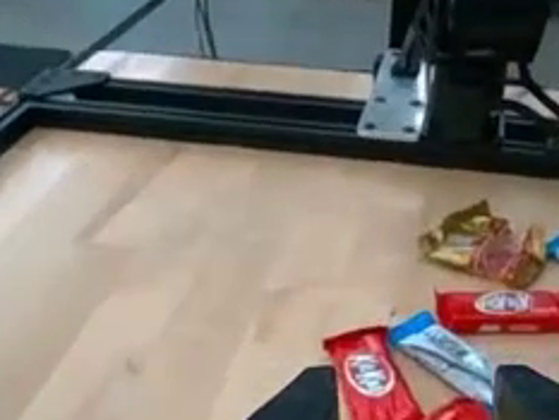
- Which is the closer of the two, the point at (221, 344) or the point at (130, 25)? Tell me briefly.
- Looks like the point at (221, 344).
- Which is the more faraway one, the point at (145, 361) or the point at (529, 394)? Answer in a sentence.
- It would be the point at (145, 361).
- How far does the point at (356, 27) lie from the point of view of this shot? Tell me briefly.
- Roughly 341.4cm from the viewpoint.
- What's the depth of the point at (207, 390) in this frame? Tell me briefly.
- Estimated at 41.3cm.
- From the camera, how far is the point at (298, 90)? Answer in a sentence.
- I'd say 73.6cm.
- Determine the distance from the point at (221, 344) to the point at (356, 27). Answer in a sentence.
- The distance is about 311.4cm.
